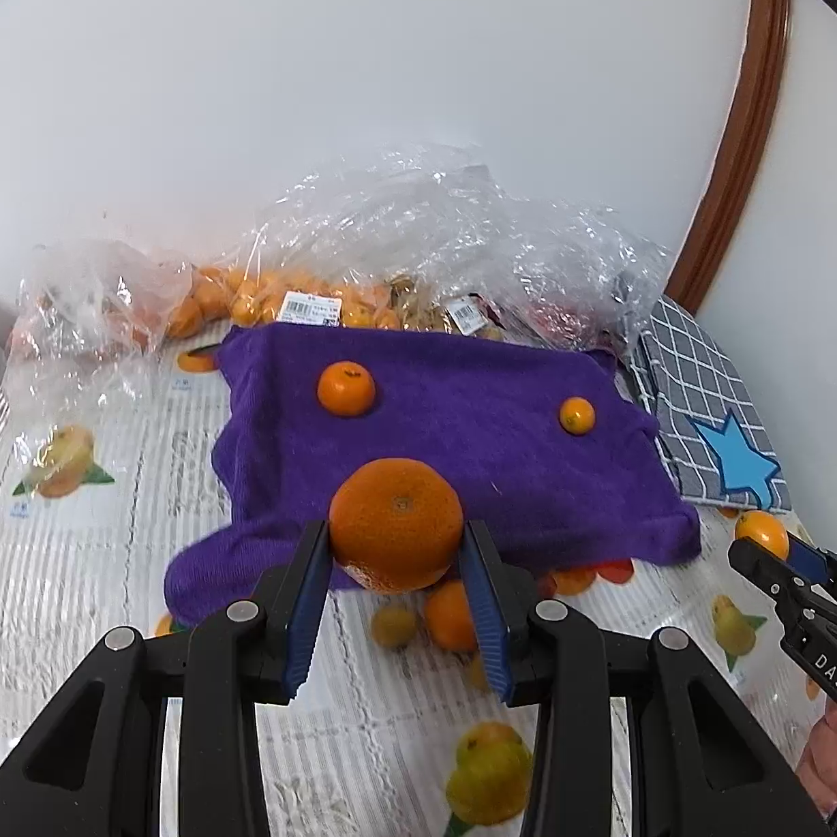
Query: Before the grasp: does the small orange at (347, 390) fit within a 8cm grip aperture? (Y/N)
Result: Y
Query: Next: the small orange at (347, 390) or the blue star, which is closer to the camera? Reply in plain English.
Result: Between the small orange at (347, 390) and the blue star, the one that comes first in depth is the small orange.
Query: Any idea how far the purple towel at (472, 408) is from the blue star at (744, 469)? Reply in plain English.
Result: Going straight from the purple towel at (472, 408) to the blue star at (744, 469) covers 33.9cm.
